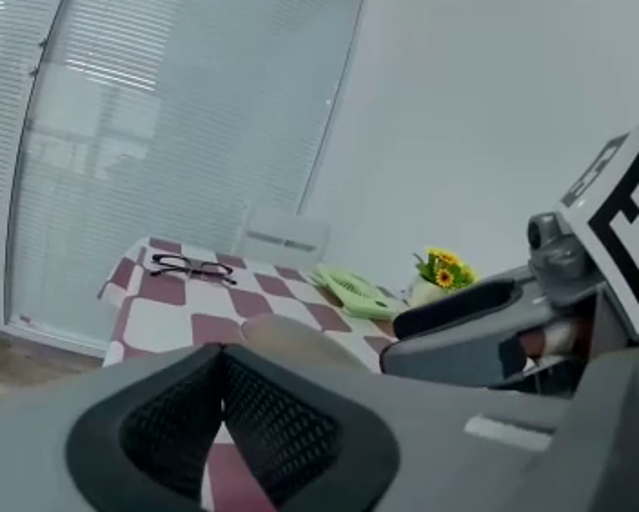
Now find how far the tabletop at (158,298) is from pixel (51,336). [m] Round it. Reply in plain English.
They're about 1.00 m apart.
Now find how far pixel (37,293) is from pixel (202,73). [m] Round it. Reply in plain English.
They're about 1.05 m apart.
Now find how far pixel (49,69) is from pixel (387,0). [m] Round it. Reply in plain English.
They're about 1.37 m apart.
